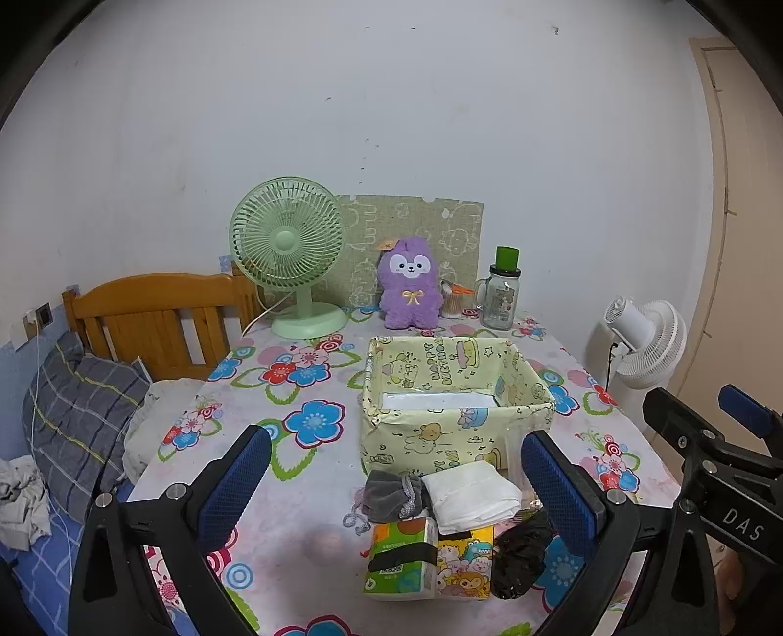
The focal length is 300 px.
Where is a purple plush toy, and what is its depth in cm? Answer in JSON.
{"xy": [411, 299], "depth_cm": 63.2}
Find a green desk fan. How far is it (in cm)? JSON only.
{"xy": [287, 226], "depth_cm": 46.1}
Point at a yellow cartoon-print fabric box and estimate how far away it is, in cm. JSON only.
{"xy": [422, 442], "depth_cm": 27.6}
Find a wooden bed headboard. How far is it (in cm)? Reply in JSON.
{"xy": [140, 310], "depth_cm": 69.1}
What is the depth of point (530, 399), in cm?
31.8
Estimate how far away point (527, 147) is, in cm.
60.3
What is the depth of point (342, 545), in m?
0.230
